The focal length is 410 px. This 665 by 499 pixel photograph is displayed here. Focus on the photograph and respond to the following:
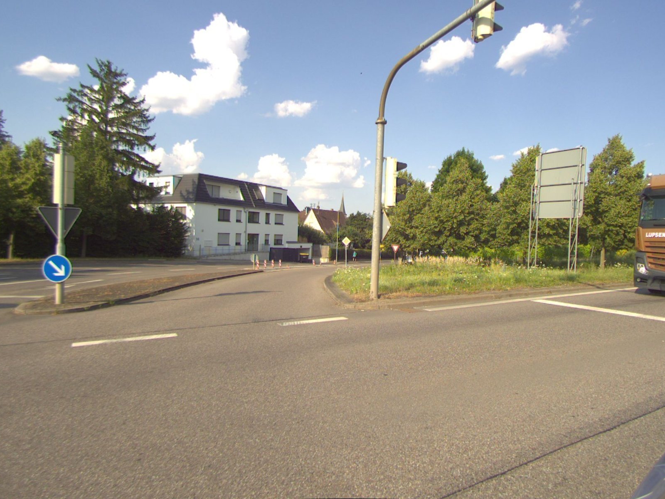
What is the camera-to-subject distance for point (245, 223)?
55312 mm

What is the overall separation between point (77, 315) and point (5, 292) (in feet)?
21.0

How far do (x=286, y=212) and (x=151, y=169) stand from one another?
24791mm

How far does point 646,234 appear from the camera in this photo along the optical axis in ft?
38.5

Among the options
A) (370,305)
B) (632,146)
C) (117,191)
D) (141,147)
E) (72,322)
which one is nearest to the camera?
(72,322)

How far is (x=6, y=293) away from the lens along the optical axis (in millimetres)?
12575

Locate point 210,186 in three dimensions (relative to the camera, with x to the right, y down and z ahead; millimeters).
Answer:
(-15527, -7709, 53314)

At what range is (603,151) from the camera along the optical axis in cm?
3048

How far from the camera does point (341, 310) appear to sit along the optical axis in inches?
349

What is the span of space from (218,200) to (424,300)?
45050mm

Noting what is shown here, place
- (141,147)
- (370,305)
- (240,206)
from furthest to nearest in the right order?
(240,206) > (141,147) > (370,305)

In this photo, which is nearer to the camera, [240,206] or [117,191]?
[117,191]

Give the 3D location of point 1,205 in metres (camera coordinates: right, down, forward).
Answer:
(-21.23, -2.70, 27.38)

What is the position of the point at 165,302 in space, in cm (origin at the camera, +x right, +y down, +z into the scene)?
(-433, 131, 1091)

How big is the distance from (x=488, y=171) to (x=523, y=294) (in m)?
43.8

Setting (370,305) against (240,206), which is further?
(240,206)

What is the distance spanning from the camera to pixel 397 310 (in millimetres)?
8950

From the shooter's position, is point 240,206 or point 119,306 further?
point 240,206

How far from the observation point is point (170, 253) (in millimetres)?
42701

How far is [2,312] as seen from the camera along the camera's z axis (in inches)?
349

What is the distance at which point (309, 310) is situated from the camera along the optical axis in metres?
9.00

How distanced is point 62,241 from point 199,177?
758 inches

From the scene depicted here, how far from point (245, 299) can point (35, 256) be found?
95.1ft
